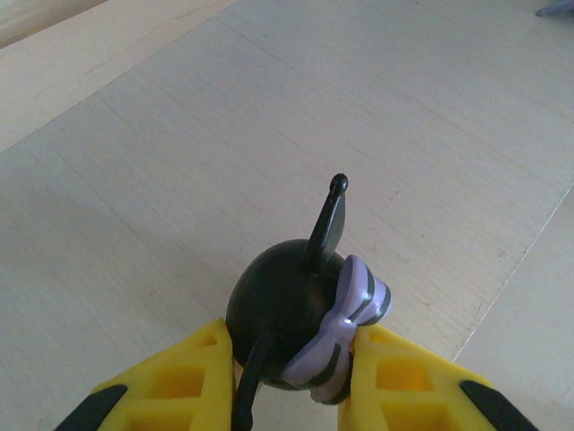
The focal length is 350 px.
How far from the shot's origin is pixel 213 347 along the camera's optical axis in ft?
0.26

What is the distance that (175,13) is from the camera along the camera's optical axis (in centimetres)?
30.1

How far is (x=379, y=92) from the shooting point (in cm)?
17.3

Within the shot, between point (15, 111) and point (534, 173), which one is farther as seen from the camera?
point (15, 111)

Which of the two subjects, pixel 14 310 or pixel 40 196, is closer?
pixel 14 310

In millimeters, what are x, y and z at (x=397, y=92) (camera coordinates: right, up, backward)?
(54, 60, -173)

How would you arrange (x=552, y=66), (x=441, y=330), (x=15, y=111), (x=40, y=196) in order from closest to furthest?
1. (x=441, y=330)
2. (x=40, y=196)
3. (x=552, y=66)
4. (x=15, y=111)

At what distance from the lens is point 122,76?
0.592 feet

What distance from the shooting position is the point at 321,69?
7.11 inches

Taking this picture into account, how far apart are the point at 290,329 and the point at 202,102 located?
0.424 feet

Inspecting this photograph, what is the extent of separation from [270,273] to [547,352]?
0.581 ft

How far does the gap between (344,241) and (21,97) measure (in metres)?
0.27

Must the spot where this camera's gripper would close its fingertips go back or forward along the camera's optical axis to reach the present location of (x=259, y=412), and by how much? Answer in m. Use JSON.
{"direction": "forward", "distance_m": 0.020}

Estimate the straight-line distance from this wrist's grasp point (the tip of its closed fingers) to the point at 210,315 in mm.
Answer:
45

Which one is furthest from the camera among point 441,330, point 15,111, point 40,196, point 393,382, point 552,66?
point 15,111

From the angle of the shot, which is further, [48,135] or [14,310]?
[48,135]

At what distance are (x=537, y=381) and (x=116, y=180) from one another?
22.4 centimetres

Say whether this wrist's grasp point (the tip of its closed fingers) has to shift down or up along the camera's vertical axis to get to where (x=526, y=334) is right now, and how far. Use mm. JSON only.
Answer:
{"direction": "down", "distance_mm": 28}

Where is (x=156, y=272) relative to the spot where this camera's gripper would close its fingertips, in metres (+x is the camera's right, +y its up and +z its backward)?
(-0.052, 0.013, -0.041)

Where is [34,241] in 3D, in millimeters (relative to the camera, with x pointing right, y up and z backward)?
(-102, -10, -140)

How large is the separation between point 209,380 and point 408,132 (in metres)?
0.14

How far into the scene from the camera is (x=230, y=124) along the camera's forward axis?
0.17 metres

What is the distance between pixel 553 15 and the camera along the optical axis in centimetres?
19.7

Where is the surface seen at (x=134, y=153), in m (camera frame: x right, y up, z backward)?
(-0.069, 0.027, -0.159)

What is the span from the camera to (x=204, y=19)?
0.977 ft

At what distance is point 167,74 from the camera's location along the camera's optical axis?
18.0 centimetres
